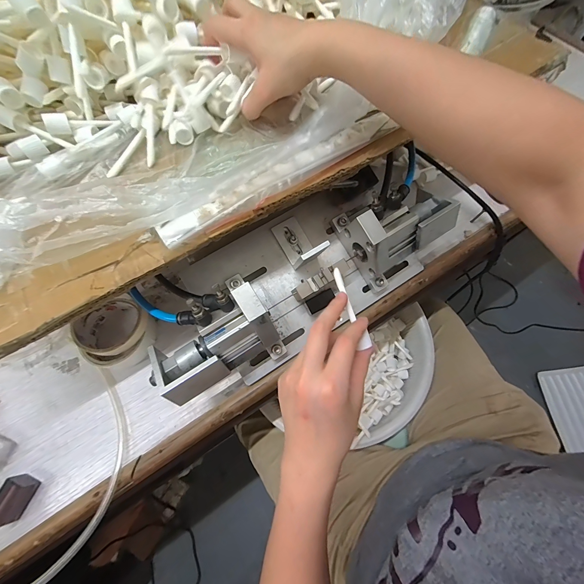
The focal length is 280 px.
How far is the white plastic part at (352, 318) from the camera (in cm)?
27.4
